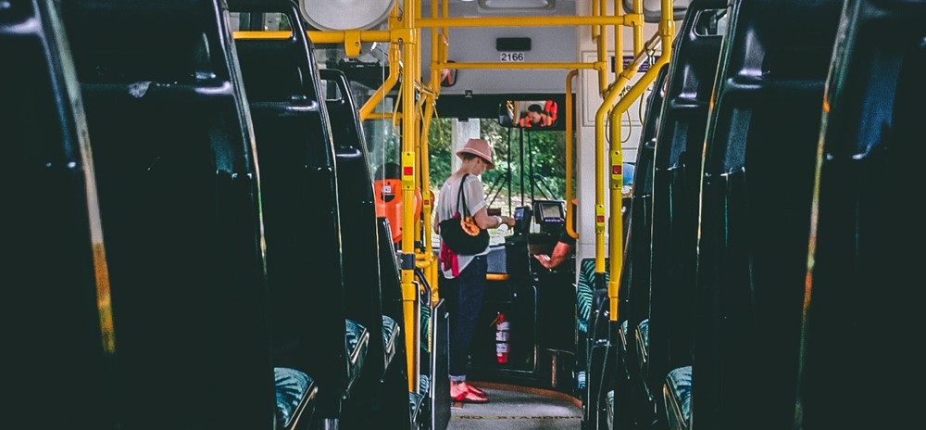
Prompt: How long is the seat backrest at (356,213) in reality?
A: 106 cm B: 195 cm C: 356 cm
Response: A: 106 cm

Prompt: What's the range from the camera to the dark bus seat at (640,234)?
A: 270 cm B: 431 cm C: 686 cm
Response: B: 431 cm

